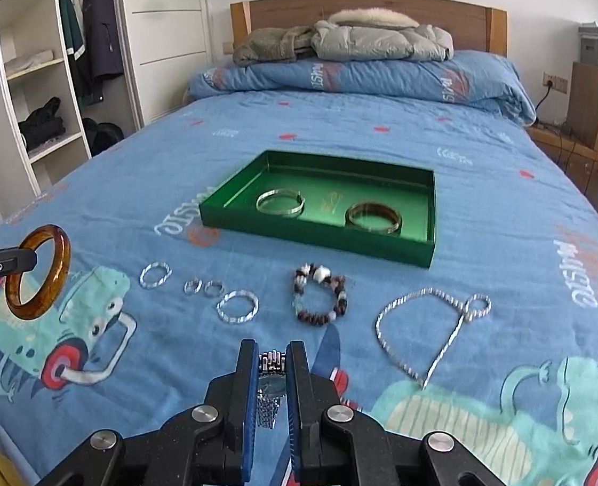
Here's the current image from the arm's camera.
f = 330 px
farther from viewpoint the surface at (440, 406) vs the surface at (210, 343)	the surface at (210, 343)
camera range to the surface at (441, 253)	37 centimetres
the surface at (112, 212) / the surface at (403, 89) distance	117 centimetres
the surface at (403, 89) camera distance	119 centimetres
